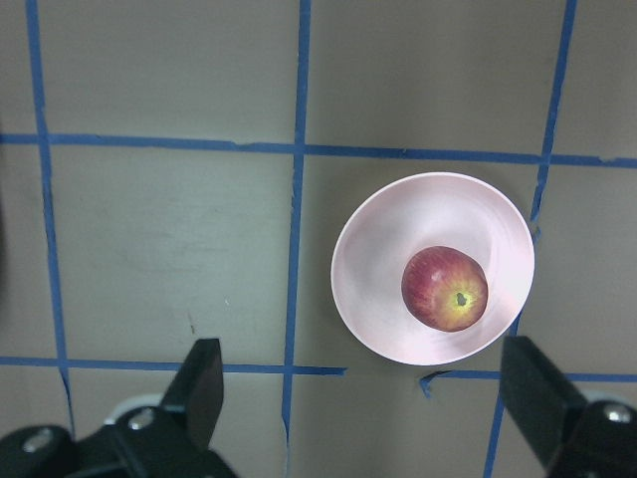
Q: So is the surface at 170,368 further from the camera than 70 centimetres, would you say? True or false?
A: false
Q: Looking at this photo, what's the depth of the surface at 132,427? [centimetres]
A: 9.6 centimetres
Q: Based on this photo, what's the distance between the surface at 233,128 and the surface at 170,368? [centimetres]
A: 26.2 centimetres
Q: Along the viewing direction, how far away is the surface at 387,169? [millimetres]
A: 450 millimetres
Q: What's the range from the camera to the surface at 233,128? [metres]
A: 0.434 metres
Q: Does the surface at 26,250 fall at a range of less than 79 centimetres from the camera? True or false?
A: true
